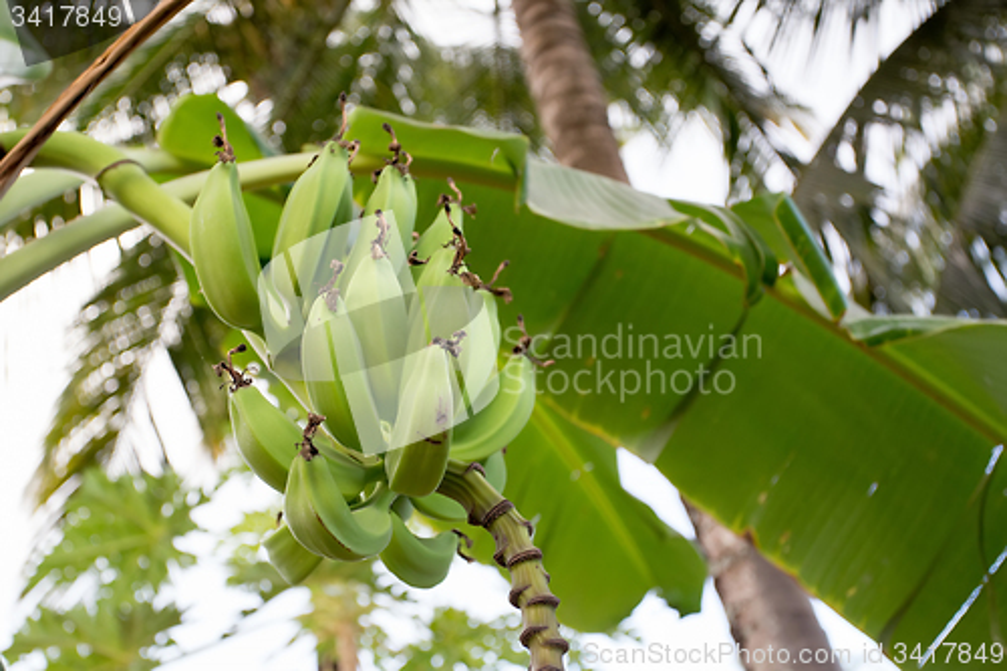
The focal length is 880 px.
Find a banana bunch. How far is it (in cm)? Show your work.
Pixel: (361, 361)
Endpoints: (313, 160), (417, 587)
Span in pixels = √((417 - 313)² + (587 - 160)²) = 439 px
True span ≈ 33.2 cm
Distance from the camera = focal length · true span / span in pixels = 880 · 33.2 / 439 = 66.6 cm
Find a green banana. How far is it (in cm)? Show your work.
Pixel: (226, 244)
Endpoints: (218, 115), (236, 327)
Span in pixels = √((236 - 218)² + (327 - 115)²) = 213 px
True span ≈ 16.2 cm
Distance from the camera = focal length · true span / span in pixels = 880 · 16.2 / 213 = 66.9 cm
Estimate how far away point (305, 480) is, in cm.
58.4
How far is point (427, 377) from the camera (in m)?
0.581
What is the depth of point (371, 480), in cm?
64.6
